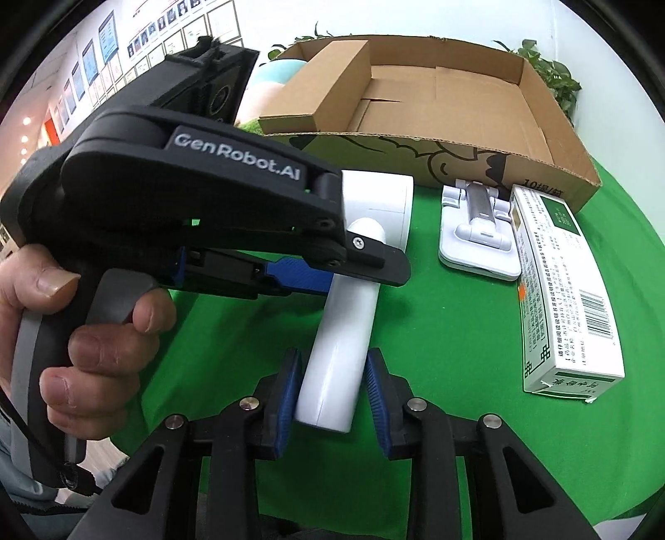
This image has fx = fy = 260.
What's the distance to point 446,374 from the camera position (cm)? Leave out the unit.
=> 12.7
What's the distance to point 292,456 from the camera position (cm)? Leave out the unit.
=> 10.9
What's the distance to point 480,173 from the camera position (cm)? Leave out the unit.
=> 19.2
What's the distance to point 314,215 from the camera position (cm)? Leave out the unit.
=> 6.4
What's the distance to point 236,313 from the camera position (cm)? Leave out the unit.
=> 17.0
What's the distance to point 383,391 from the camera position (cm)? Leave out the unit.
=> 8.5
